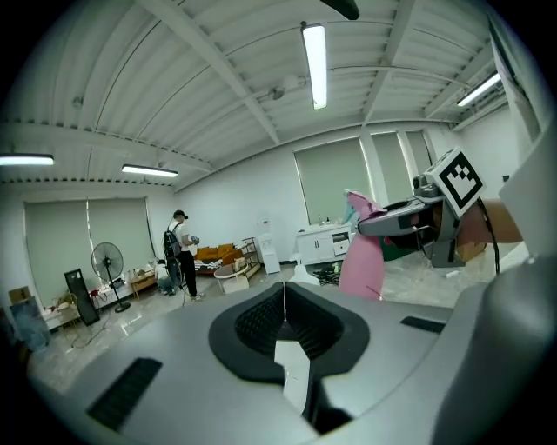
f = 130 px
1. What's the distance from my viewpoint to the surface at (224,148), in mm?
2588 mm.
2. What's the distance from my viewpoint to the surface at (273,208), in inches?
119.2 in.
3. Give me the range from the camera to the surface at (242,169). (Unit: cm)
312.1 cm.
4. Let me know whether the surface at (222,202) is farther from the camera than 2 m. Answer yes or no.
Yes.
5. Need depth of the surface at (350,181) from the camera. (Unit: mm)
2617 mm.
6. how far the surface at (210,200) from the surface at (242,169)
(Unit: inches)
50.1 in.
